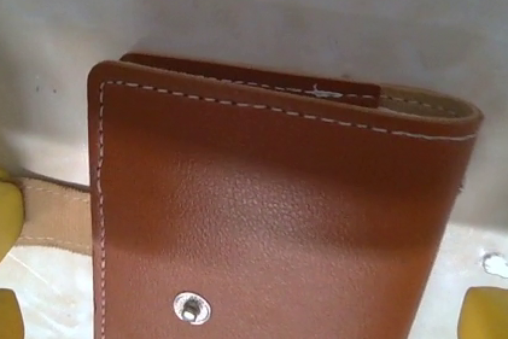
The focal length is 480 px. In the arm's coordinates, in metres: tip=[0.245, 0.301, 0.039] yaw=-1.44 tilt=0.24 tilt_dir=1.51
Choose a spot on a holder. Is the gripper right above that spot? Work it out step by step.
Holder: pixel (262, 235)
Where the gripper would land: (250, 281)
Gap right in the image ≈ 0.002 m
Gap up in the image ≈ 0.012 m
Image right, in the arm's axes = (cos(yaw), sin(yaw)) = (cos(-1.44), sin(-1.44)) = (0.130, -0.991)
Image up, in the arm's axes = (-sin(yaw), cos(yaw)) = (0.991, 0.130)
Move = gap right × image right + gap up × image up = 0.002 × (0.130, -0.991) + 0.012 × (0.991, 0.130) = (0.012, 0.000) m
New position = tip + move = (0.245, 0.301) + (0.012, 0.000) = (0.257, 0.301) m
Distance to move = √(0.012² + 0.000²) = 0.012 m
Lined up (within 0.02 m)? 0.012 < 0.02, so yes
